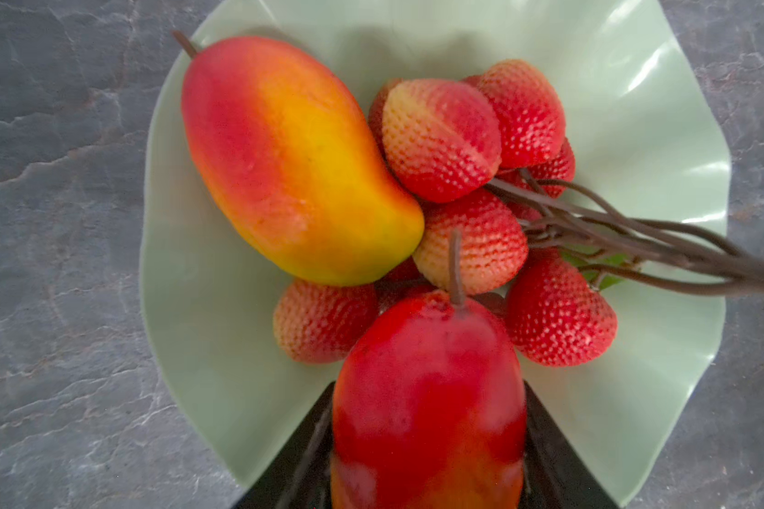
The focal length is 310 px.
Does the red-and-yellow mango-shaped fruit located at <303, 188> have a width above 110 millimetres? No
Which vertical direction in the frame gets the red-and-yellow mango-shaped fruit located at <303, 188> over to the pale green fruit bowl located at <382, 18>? up
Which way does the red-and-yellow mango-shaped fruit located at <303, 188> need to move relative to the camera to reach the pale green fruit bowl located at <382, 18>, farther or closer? farther
